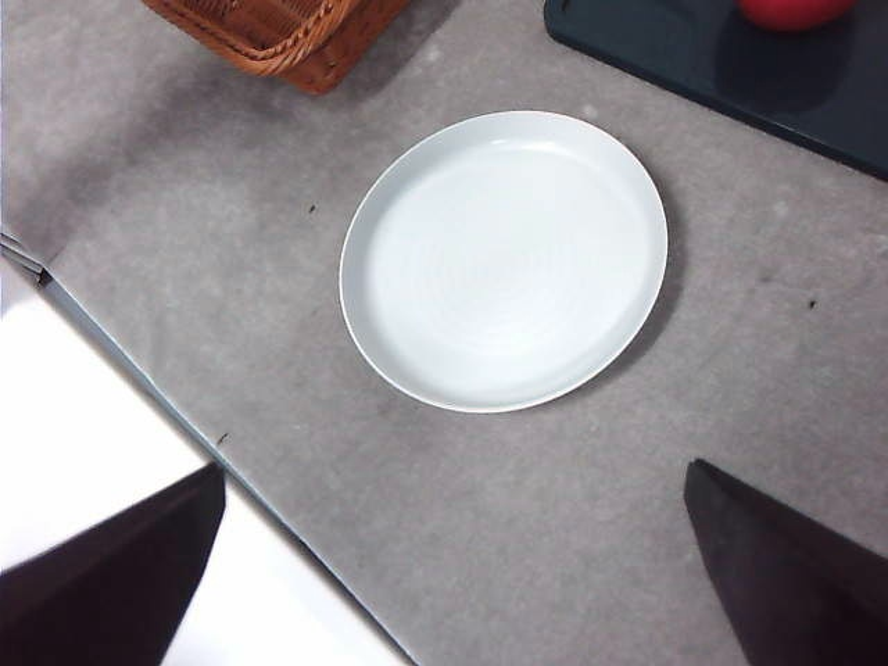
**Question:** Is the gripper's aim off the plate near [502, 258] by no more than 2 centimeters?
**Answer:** No

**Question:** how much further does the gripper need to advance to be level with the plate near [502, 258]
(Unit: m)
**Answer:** Around 0.249 meters

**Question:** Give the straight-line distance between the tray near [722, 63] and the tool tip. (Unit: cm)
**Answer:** Around 34.3 centimeters

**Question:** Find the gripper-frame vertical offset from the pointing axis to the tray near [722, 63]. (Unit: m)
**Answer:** Up by 0.085 meters

